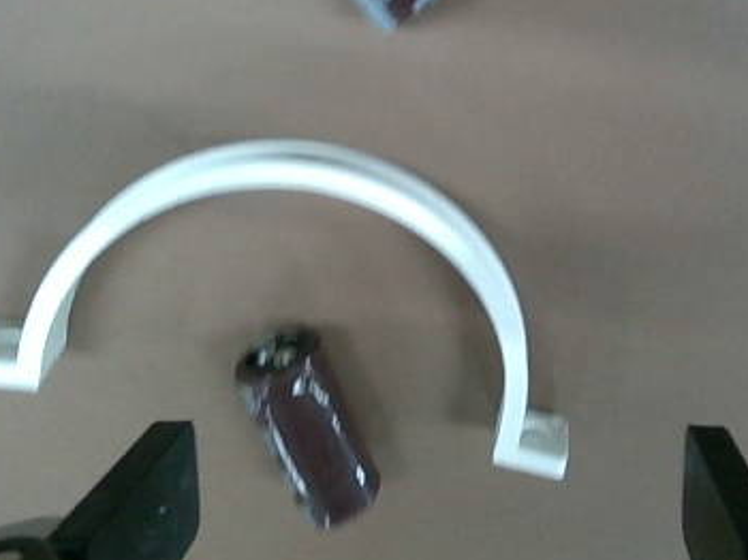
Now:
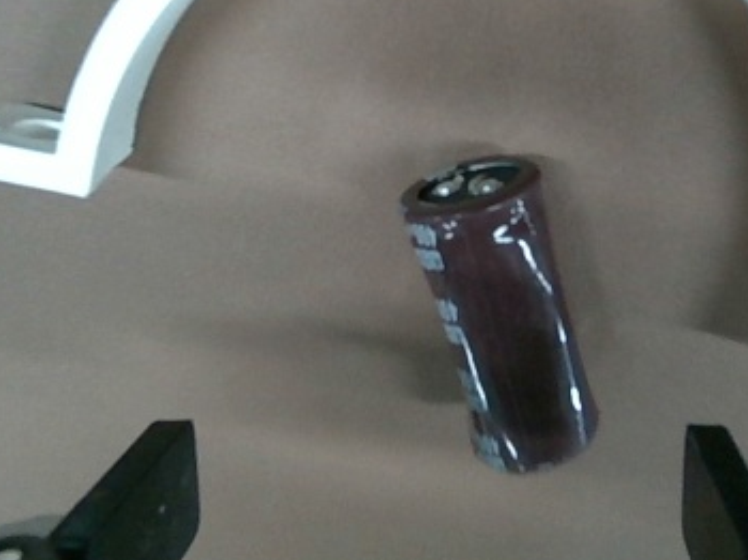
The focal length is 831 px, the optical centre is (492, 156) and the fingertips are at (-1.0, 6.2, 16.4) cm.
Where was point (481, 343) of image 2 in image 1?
[296, 450]
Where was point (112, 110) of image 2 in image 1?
[51, 326]
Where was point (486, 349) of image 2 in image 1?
[299, 453]
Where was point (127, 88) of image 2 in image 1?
[61, 310]
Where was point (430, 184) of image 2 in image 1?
[256, 352]
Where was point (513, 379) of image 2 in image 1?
[318, 471]
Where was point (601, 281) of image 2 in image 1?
[379, 393]
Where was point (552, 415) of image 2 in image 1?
[344, 490]
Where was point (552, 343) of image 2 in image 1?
[339, 447]
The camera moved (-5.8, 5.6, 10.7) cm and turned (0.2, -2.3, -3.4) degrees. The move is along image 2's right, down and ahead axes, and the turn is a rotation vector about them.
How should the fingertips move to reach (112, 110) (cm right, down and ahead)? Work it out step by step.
Match in image 1: (51, 326)
Lens distortion: small
With the camera's turn undone = (51, 326) rotated by (-0.2, 2.3, 3.4) degrees = (83, 301)
Parallax in y = 301 - 110 = 191 px
Pixels from centre = 301 - 156 = 145 px
Depth = (focal length * move down - pixels from centre * move ahead) / parallax = (831 * 5.6 - 145 * 10.7) / 191 = (4653.6 - 1551.5) / 191 = 3102.1 / 191 = 16.2 cm
Right of the camera = (x - centre x) * depth / focal length = (112 - 492) * 16.2 / 831 = -7.4 cm
Down from the camera = (y - centre y) * depth / focal length = (110 - 156) * 16.2 / 831 = -0.9 cm
Offset = (right, down, depth) - fingertips = (-7.4, -0.9, 16.2) - (-1.0, 6.2, 16.4) = (-6.4, -7.1, -0.2) cm
Would the fingertips close on that exact spot? no
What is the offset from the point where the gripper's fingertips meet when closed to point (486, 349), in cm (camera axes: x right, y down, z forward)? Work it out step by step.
Match in image 1: (299, 453)
Lens distortion: small
With the camera's turn undone = (299, 453) rotated by (-0.2, 2.3, 3.4) degrees = (316, 443)
Parallax in x = 316 - 486 = -170 px
Pixels from centre = 316 - 492 = -176 px
Depth = (focal length * move right - pixels from centre * move ahead) / parallax = (831 * (-5.8) - (-176) * 10.7) / (-170) = (-4819.8 - (-1883.2)) / (-170) = -2936.6 / (-170) = 17.3 cm
Right of the camera = (x - centre x) * depth / focal length = (486 - 492) * 17.3 / 831 = -0.1 cm
Down from the camera = (y - centre y) * depth / focal length = (349 - 156) * 17.3 / 831 = 4.0 cm
Offset = (right, down, depth) - fingertips = (-0.1, 4.0, 17.3) - (-1.0, 6.2, 16.4) = (0.9, -2.2, 0.9) cm
Would the fingertips close on that exact spot? no
